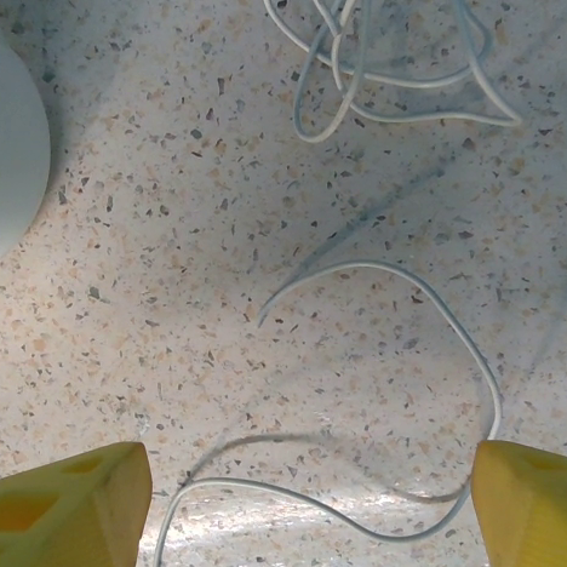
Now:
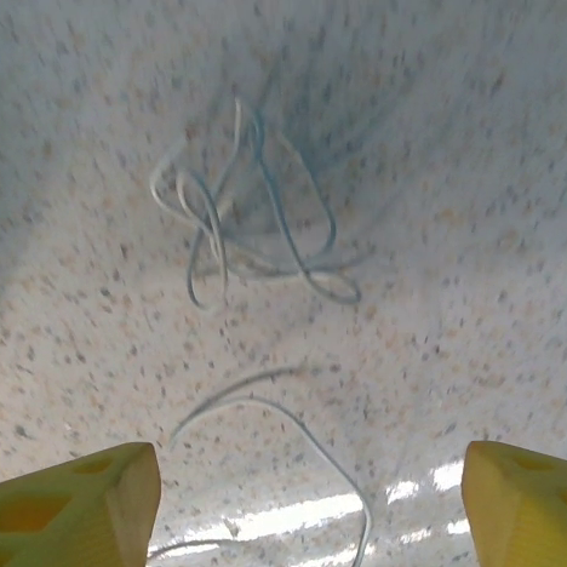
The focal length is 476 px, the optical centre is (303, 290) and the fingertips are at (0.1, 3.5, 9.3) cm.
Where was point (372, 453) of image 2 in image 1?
[504, 344]
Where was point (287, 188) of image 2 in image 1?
[422, 7]
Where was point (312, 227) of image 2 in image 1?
[451, 54]
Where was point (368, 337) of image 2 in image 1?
[511, 198]
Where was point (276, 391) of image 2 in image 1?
[390, 261]
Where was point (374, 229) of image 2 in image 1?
[530, 60]
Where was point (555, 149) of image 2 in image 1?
out of view
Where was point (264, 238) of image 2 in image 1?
[389, 71]
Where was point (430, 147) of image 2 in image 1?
out of view
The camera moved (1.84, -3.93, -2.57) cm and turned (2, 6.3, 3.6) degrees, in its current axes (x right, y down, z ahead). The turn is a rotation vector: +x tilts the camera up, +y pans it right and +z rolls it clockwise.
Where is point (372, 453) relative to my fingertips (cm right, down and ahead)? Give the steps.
Match in image 1: (504, 344)
Lens distortion: small
Corrected for the turn = (504, 344) rotated by (-2, -6.3, -3.6) degrees = (449, 348)
Shift in y = 348 - 453 = -105 px
Pixels from centre = 348 - 290 = 58 px
Depth = (focal length * move down - pixels from centre * move ahead) / shift = (476 * (-3.93) - 58 * (-2.57)) / (-105) = (-1870.68 - (-149.06)) / (-105) = -1721.62 / (-105) = 16.4 cm
Right of the camera = (x - centre x) * depth / focal length = (372 - 303) * 16.4 / 476 = 2.4 cm
Down from the camera = (y - centre y) * depth / focal length = (453 - 290) * 16.4 / 476 = 5.6 cm
Offset = (right, down, depth) - fingertips = (2.4, 5.6, 16.4) - (0.1, 3.5, 9.3) = (2.3, 2.1, 7.1) cm
Between the fingers? no
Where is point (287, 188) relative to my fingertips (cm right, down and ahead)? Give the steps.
Match in image 1: (422, 7)
Lens distortion: small
Corrected for the turn = (422, 7) rotated by (-2, -6.3, -3.6) degrees = (349, 29)
Shift in y = 29 - 188 = -159 px
Pixels from centre = 29 - 290 = -261 px
Depth = (focal length * move down - pixels from centre * move ahead) / shift = (476 * (-3.93) - (-261) * (-2.57)) / (-159) = (-1870.68 - 670.77) / (-159) = -2541.45 / (-159) = 16.0 cm
Right of the camera = (x - centre x) * depth / focal length = (287 - 303) * 16.0 / 476 = -0.5 cm
Down from the camera = (y - centre y) * depth / focal length = (188 - 290) * 16.0 / 476 = -3.4 cm
Offset = (right, down, depth) - fingertips = (-0.5, -3.4, 16.0) - (0.1, 3.5, 9.3) = (-0.6, -6.9, 6.7) cm
Between the fingers? no
